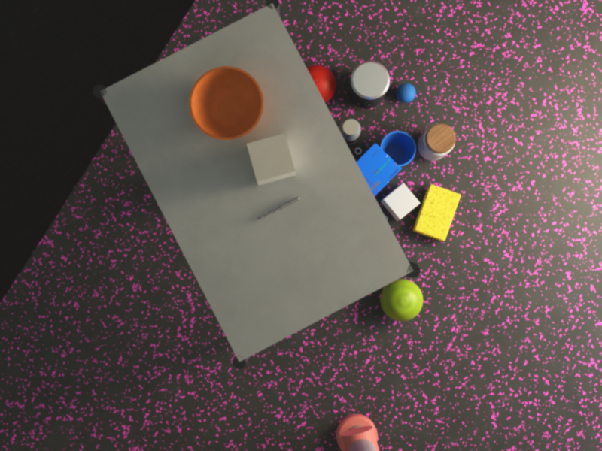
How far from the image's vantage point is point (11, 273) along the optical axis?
2726mm

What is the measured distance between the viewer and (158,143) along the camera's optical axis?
47.46 inches

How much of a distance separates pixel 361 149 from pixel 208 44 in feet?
2.15

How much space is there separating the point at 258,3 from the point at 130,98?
691 mm

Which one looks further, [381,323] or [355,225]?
[381,323]

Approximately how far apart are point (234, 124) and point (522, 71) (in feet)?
2.74

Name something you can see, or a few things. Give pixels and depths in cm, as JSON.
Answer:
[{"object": "block", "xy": [400, 202], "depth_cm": 175.4}, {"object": "bottle", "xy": [350, 130], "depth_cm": 171.6}]

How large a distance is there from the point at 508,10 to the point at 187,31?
0.65 meters

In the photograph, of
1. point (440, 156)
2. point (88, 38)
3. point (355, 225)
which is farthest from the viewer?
point (88, 38)

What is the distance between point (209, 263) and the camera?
1198mm

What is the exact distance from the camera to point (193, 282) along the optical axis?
1.80m

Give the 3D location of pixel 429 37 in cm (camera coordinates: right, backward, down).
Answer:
(25.9, -182.2, -38.1)

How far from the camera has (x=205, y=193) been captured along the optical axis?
1.20 meters

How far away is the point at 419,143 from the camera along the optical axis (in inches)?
69.88

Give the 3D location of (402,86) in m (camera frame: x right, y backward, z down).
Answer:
(0.201, -1.782, -0.274)

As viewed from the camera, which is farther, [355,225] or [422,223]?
[422,223]

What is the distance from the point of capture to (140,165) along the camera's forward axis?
3.951ft

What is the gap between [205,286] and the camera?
1.20 metres
